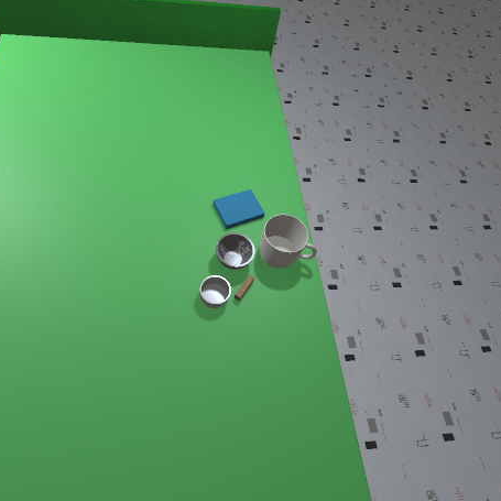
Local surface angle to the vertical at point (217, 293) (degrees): 90
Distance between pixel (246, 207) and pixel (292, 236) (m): 0.131
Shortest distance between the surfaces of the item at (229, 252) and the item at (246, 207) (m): 0.040
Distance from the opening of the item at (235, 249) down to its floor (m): 0.042
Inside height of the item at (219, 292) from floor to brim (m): 0.029
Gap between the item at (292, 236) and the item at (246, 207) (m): 0.052
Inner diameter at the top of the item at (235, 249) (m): 0.076
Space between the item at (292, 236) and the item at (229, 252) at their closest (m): 0.018
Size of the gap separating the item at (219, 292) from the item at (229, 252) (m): 0.026
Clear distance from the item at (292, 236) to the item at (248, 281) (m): 0.053
